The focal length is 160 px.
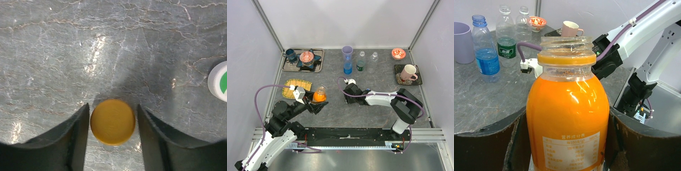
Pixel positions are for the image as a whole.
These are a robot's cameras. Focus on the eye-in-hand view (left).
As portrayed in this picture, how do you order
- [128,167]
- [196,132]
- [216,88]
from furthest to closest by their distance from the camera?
[128,167] > [196,132] > [216,88]

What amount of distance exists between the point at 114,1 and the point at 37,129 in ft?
0.497

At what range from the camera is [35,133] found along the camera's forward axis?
18.2 centimetres

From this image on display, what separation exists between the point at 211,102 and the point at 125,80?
0.076 metres

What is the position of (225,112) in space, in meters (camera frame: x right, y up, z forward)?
(0.096, -0.023, 0.137)

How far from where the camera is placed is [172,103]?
14.5 cm

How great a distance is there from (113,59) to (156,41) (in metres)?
0.040

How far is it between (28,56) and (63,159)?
128 millimetres

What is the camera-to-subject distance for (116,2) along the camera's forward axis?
137mm

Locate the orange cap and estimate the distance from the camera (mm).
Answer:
(113,121), 139 mm

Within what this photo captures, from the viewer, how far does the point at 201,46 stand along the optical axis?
131mm

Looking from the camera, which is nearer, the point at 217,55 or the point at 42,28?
the point at 217,55

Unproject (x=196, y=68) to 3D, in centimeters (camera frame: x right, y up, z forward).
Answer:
(6.9, 1.5, 13.5)

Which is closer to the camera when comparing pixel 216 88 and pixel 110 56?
pixel 216 88

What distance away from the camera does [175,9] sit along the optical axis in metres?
0.129

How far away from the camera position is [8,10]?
158mm

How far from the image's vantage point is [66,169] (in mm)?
76

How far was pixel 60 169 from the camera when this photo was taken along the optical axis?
0.068 m
